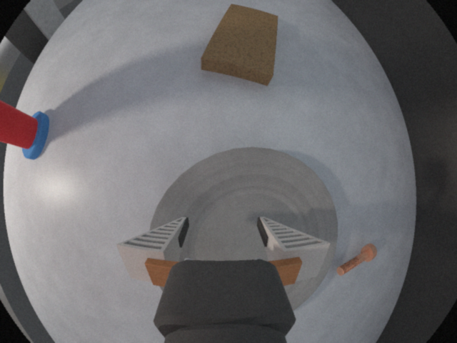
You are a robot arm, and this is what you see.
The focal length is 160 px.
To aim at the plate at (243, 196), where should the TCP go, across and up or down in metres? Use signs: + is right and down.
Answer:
[0.023, -0.008]
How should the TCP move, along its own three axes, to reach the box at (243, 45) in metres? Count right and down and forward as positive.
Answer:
[0.029, -0.207, 0.088]
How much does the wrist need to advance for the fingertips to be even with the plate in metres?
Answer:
0.041
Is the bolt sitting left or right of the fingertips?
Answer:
right
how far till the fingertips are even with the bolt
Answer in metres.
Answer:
0.007
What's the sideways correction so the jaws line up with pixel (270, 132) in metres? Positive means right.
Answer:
0.059
